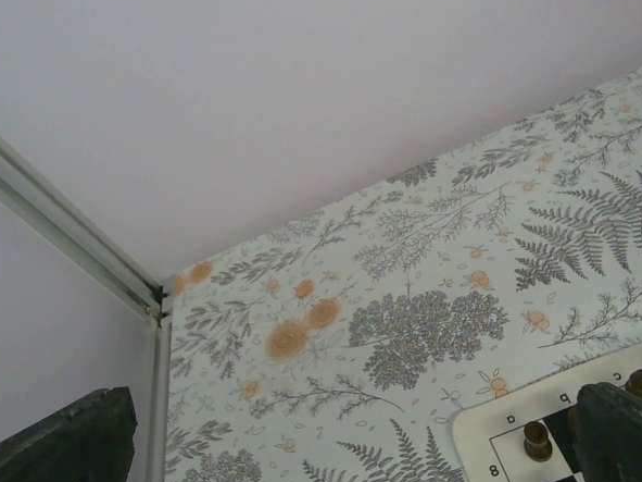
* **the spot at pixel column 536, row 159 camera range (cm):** 45
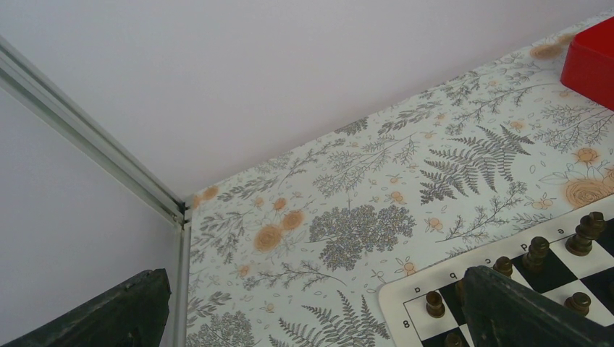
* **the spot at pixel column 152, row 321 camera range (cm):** 9
